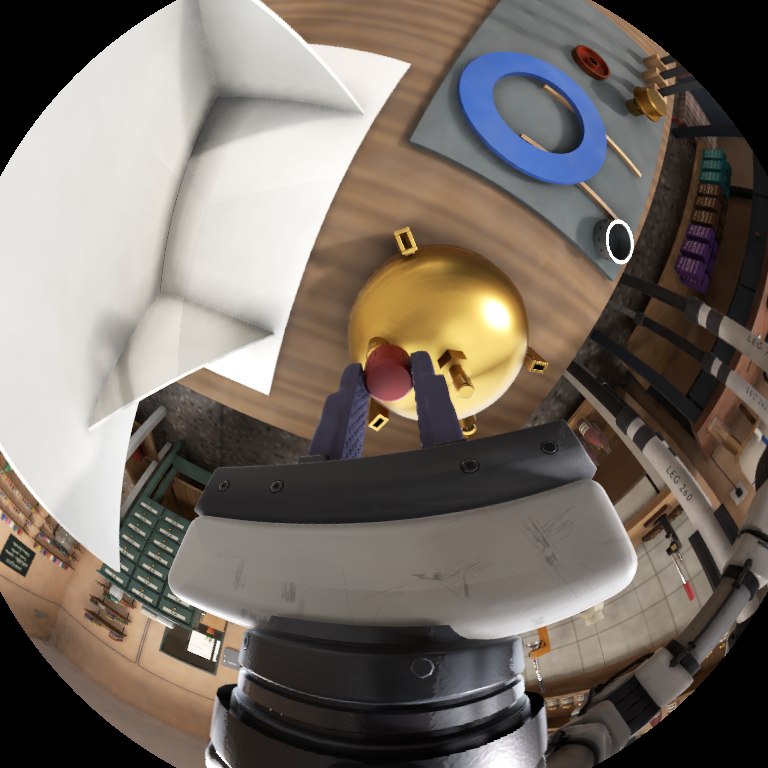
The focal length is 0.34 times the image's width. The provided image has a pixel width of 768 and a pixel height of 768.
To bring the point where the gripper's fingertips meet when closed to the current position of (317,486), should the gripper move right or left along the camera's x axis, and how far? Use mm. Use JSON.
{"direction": "left", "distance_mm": 20}

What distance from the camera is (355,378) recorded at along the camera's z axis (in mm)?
134

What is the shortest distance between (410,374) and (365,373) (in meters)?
0.02

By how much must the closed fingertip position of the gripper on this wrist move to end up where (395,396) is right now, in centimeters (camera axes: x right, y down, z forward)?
(0.3, 1.4, -0.7)

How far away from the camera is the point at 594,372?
3.936ft

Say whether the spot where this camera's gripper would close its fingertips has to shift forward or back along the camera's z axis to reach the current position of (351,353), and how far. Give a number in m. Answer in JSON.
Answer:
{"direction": "forward", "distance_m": 0.071}

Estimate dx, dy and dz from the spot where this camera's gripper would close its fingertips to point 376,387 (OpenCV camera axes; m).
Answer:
(-0.007, 0.009, -0.009)

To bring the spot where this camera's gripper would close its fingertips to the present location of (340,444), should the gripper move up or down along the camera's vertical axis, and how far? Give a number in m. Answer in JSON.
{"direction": "down", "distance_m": 0.029}

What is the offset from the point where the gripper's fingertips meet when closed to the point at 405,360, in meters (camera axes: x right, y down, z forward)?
(0.008, -0.006, -0.013)

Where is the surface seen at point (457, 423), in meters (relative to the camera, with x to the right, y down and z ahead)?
(0.026, 0.014, 0.088)

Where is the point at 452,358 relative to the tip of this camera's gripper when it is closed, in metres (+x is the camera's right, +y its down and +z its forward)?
(0.045, -0.011, 0.025)

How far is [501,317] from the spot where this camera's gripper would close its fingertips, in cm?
10.2

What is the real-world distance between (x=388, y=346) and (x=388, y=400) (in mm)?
31

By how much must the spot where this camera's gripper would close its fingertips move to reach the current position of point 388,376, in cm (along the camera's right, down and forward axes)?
(-0.1, 0.3, -1.3)

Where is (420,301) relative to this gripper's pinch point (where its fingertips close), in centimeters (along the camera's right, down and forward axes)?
(2.3, -5.2, 2.7)

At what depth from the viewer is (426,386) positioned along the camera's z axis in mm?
111

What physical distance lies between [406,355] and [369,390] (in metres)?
0.03

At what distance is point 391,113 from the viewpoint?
154mm

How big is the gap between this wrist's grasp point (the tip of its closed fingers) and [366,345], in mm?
60

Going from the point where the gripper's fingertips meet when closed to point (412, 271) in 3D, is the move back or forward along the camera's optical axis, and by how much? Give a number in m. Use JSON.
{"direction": "forward", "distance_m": 0.025}
